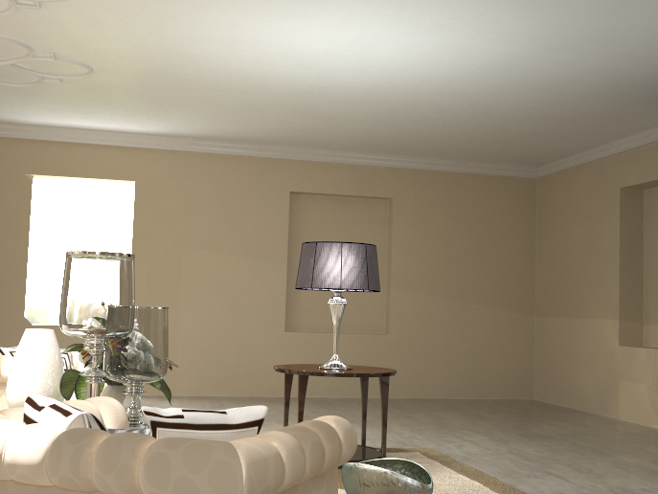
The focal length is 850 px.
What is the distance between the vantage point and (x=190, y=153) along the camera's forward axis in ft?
25.9

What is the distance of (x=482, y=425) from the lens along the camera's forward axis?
20.9 ft

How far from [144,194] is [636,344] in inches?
178

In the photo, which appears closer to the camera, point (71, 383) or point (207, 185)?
point (71, 383)

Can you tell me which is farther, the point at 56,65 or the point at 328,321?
the point at 328,321

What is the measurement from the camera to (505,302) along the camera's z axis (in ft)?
28.0

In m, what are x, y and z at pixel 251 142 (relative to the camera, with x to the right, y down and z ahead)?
(-0.73, -0.98, 7.94)

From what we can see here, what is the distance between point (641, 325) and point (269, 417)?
325cm

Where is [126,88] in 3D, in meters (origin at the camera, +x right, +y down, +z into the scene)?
(-1.46, -1.14, 6.11)

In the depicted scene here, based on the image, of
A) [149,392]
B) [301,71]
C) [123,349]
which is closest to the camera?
[123,349]

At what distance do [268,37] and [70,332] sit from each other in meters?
2.58

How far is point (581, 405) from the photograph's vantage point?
25.1ft

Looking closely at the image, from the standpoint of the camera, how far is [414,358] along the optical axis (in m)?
8.26

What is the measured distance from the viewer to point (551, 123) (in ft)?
22.1

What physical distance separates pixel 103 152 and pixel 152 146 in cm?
44

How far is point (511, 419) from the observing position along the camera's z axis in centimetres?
680

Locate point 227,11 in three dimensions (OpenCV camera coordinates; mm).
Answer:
(-534, -1237, 4453)

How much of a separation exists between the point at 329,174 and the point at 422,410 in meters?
2.42

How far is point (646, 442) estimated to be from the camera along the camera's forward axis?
578cm

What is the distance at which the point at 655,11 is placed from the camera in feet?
13.9

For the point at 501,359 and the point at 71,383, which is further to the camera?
the point at 501,359

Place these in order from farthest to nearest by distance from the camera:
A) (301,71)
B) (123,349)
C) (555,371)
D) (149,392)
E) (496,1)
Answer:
(555,371) → (149,392) → (301,71) → (496,1) → (123,349)

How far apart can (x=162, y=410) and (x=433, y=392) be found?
6.65 meters
